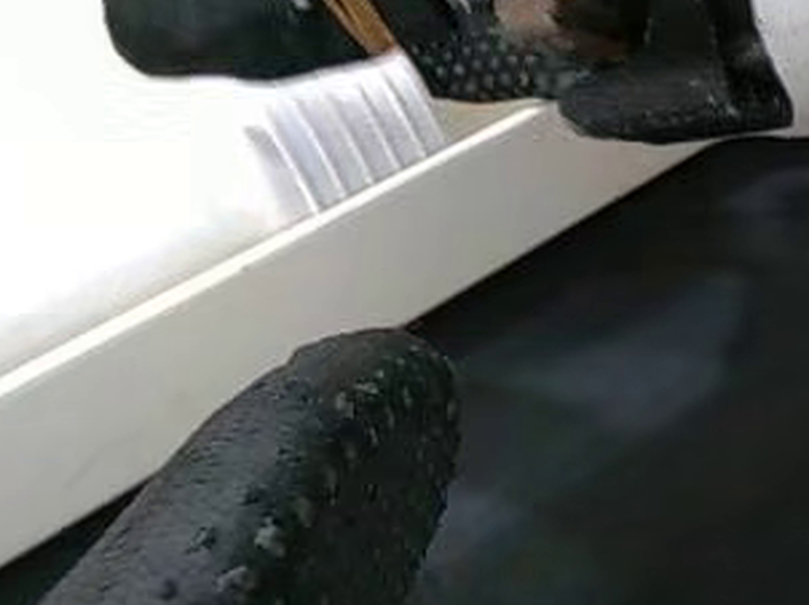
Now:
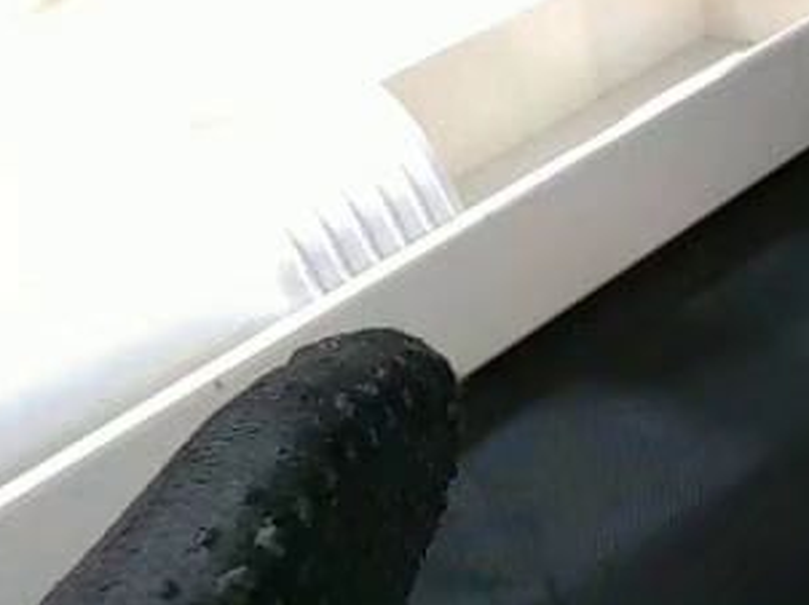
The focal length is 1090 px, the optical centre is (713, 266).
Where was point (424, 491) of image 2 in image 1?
on the gripper
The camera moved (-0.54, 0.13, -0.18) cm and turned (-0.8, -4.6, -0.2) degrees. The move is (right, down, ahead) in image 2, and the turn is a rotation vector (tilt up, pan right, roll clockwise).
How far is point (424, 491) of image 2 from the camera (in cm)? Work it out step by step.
In image 1: it moves with the camera, so can't triangulate
Depth by eye ≈ 9.3 cm
